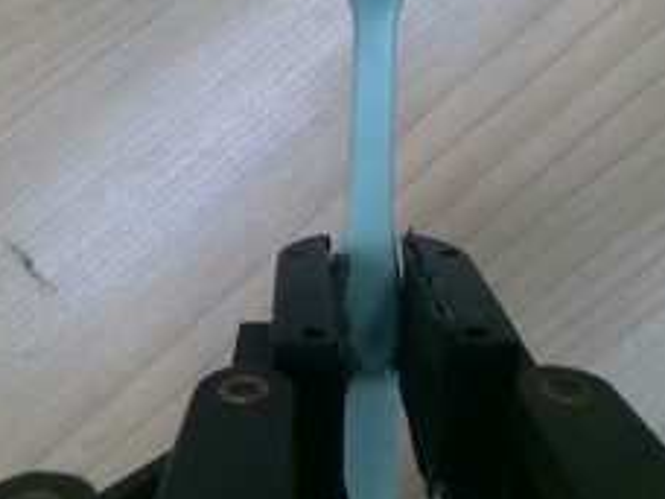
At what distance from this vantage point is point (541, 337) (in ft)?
0.547

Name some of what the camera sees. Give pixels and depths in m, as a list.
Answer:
- pale blue toothbrush [366, 167]: 0.102 m

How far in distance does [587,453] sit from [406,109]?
0.113 meters

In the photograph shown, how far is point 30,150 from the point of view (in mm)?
162

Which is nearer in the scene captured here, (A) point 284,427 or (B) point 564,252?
(A) point 284,427

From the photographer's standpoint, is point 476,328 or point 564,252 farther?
point 564,252

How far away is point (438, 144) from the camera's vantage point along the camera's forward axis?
0.162 meters

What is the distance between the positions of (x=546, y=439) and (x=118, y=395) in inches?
5.23

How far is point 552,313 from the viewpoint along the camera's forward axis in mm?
166

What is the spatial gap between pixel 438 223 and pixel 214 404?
0.106 metres

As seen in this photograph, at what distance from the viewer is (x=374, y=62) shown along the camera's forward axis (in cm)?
9.8

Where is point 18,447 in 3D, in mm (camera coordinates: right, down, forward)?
(-87, 55, 171)

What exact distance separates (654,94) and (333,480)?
130 millimetres

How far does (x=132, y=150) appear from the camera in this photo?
0.533ft

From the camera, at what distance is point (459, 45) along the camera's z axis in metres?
0.159

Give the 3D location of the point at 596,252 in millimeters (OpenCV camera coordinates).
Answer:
(67, 1, 164)

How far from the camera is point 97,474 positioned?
0.172 m
